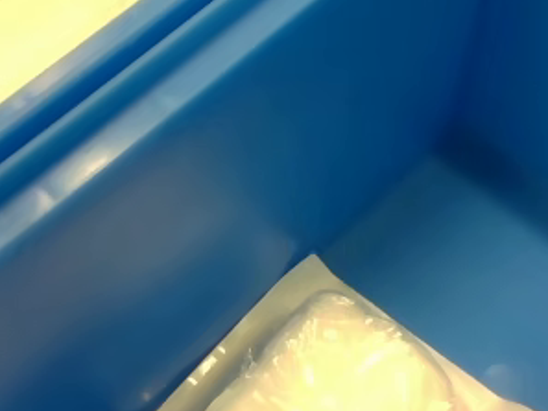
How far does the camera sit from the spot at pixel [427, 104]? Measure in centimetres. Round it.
31 centimetres

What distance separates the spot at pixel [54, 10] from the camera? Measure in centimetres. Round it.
35 centimetres

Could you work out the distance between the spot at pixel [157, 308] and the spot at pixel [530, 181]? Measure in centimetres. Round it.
13 centimetres

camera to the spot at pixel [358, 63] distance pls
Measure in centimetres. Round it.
26 centimetres

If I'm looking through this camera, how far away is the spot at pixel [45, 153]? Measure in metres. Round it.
0.20 metres

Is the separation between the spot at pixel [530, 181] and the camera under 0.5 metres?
yes

